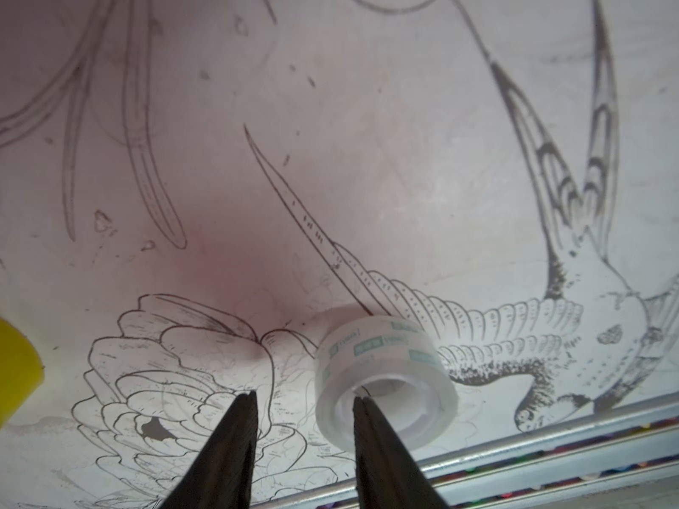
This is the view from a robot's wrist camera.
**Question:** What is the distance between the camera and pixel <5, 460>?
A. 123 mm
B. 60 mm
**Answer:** A

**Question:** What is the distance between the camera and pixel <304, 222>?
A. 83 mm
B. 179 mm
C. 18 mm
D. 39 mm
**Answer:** A

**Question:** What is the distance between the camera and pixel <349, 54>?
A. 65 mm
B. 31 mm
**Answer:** A

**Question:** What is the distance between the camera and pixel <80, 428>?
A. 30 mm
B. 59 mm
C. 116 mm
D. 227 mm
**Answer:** C

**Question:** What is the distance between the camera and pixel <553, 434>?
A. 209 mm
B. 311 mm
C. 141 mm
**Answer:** C

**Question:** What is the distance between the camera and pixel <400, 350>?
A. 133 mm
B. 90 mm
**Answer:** B

